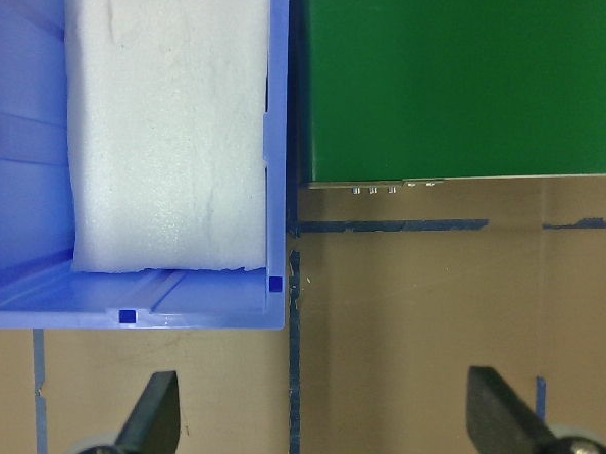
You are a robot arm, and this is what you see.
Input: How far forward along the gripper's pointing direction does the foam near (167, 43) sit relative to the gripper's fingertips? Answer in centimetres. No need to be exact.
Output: 26 centimetres
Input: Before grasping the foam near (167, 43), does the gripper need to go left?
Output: Yep
